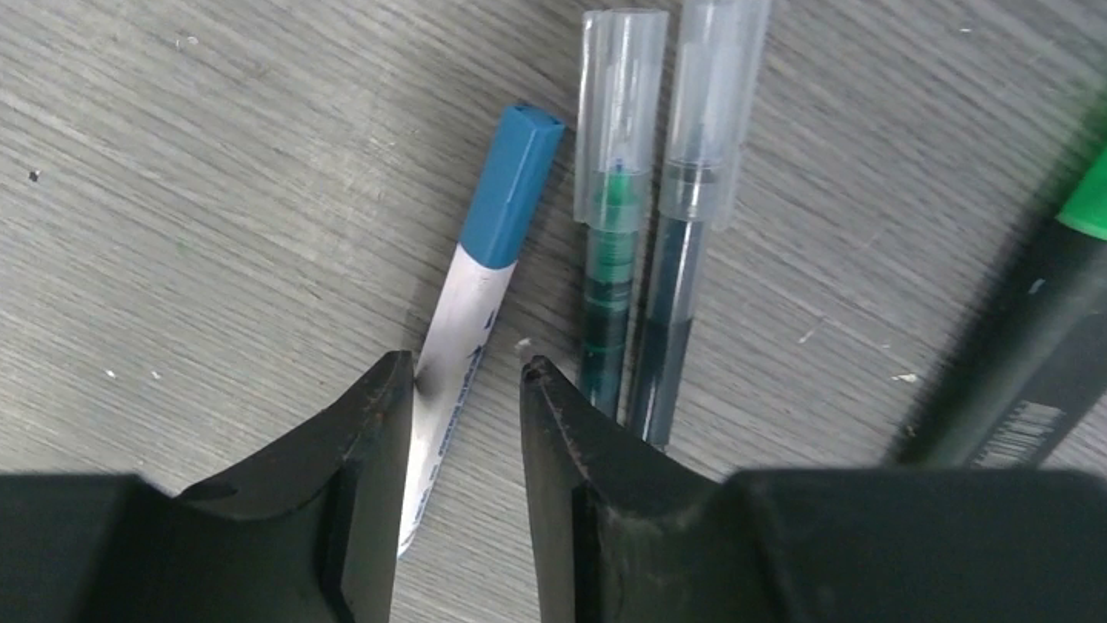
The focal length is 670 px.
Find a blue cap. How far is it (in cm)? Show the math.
Position in the image: (529, 131)
Edges: (481, 264), (537, 109)
Span in pixels = √((537 - 481)² + (264 - 109)²) = 165 px
True span ≈ 3.2 cm
Depth = focal length · true span / span in pixels = 670 · 3.2 / 165 = 13.0 cm
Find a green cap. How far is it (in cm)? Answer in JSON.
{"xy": [1095, 216], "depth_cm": 12.0}
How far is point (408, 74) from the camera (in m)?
0.128
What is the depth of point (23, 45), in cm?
13.1
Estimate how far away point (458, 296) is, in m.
0.139
